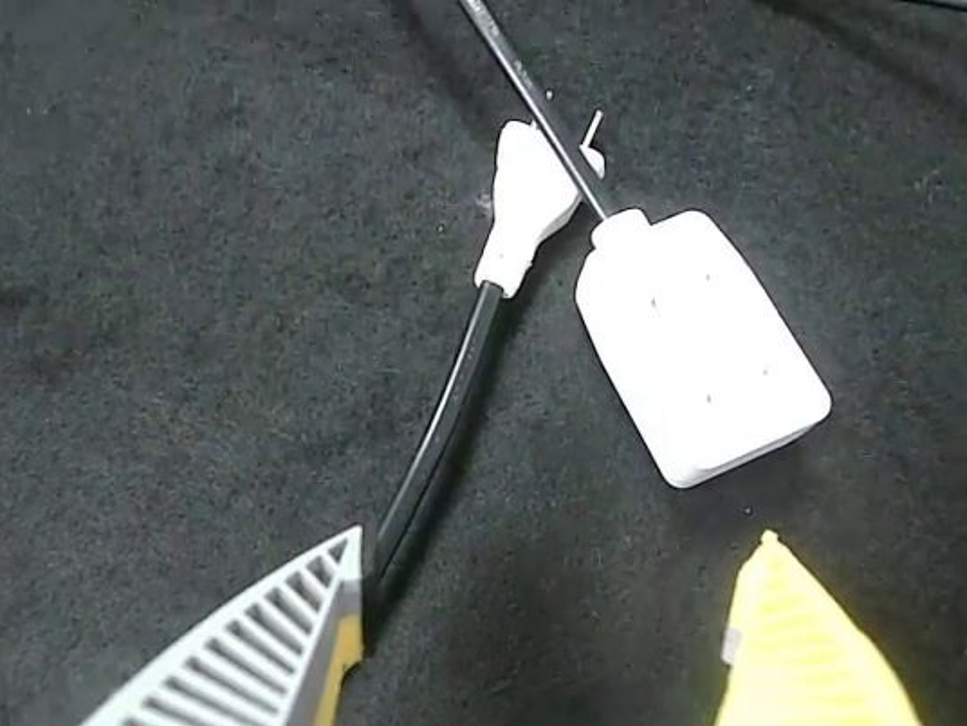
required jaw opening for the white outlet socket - 3.2 centimeters
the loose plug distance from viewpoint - 17.8 centimeters
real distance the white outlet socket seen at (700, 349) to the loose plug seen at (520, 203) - 5.2 centimeters
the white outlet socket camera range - 15.3 centimeters
